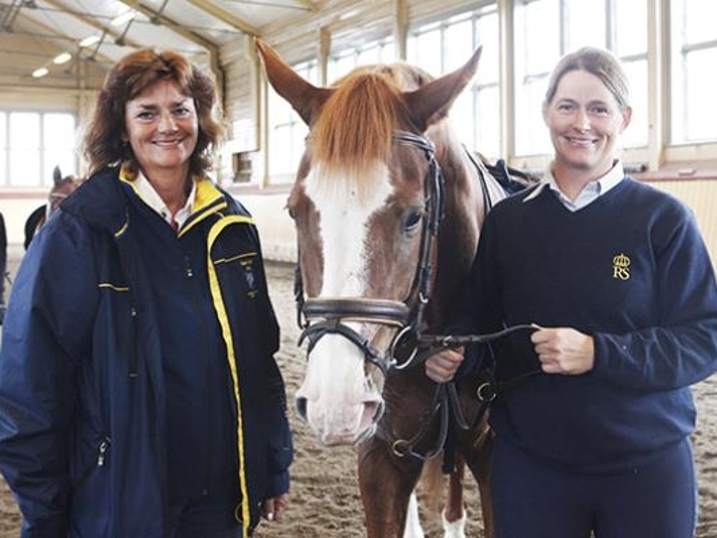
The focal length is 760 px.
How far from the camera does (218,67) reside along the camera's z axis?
65.7 ft

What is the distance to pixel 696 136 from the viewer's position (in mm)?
9473

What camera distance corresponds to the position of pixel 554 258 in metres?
1.61

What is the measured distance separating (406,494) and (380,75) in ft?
4.21

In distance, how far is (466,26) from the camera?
12694 mm

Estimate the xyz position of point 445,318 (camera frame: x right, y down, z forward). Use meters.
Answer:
(0.23, 0.13, 2.04)

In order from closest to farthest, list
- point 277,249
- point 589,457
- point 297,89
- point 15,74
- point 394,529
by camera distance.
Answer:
point 589,457, point 297,89, point 394,529, point 277,249, point 15,74

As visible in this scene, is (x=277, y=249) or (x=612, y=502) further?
(x=277, y=249)

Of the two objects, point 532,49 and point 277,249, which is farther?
point 277,249

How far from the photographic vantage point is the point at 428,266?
1698 mm

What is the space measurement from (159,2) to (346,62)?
17.7 feet

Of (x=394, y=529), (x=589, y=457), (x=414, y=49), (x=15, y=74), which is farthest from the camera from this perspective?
(x=15, y=74)

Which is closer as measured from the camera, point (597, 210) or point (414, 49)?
point (597, 210)

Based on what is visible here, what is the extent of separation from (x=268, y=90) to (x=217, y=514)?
17.3m

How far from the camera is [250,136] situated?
61.6 ft

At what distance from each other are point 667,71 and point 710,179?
158 cm

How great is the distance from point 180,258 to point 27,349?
38 centimetres

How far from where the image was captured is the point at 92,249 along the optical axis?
1.62 metres

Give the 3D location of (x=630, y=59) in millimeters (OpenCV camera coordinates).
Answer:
(3573, -2750, 10012)

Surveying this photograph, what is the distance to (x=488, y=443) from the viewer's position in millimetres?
2398

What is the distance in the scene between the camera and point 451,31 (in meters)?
13.0

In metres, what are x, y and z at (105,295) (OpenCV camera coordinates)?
(-0.53, 0.06, 1.60)

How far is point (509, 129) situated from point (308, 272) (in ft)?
34.6
